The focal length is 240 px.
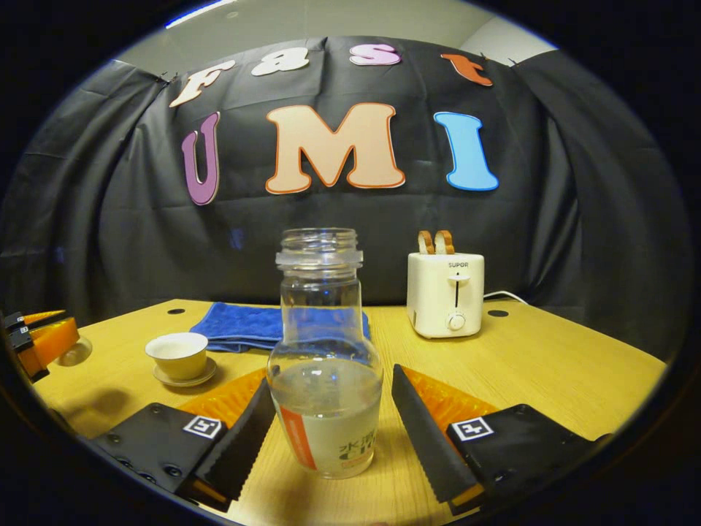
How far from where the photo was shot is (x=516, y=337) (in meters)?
0.333

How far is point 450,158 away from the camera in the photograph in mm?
538

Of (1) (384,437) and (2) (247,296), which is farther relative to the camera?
(2) (247,296)

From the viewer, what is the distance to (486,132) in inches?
20.29

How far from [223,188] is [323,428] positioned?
0.703m

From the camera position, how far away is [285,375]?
0.092 m

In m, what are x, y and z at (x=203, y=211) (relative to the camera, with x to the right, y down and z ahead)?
(-0.450, -0.183, 0.593)

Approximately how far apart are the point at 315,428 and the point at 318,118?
0.705m

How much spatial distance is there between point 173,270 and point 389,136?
83.7 cm

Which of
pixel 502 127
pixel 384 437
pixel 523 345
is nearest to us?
pixel 384 437

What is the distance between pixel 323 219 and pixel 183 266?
51.0cm

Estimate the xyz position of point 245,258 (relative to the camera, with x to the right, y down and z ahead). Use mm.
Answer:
(-300, -17, 616)

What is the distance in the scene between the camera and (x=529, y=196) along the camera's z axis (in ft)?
1.701

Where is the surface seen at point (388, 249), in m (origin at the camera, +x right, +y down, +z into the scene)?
(0.099, -0.040, 0.590)

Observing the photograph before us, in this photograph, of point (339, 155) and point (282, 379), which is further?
point (339, 155)

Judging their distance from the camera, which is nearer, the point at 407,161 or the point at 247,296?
the point at 407,161

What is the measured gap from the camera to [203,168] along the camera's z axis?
0.549 metres

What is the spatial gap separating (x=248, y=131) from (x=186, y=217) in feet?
1.190

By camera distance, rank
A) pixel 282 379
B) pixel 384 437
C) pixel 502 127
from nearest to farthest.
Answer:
pixel 282 379, pixel 384 437, pixel 502 127

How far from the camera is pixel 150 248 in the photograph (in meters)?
0.626

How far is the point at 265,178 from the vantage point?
1.852 feet

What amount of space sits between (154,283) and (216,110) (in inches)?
30.08

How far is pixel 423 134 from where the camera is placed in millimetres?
535
